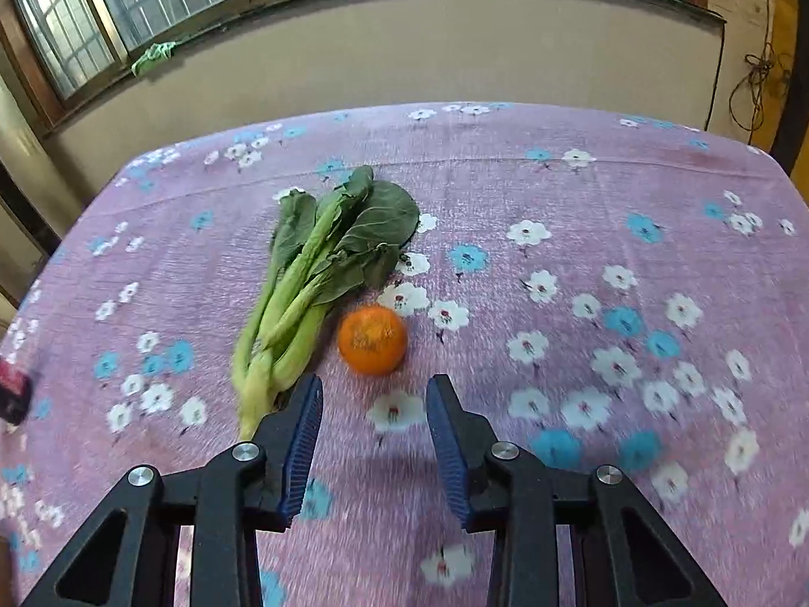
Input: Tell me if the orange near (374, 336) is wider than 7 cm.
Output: No
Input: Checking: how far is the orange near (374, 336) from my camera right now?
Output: 16.2 cm
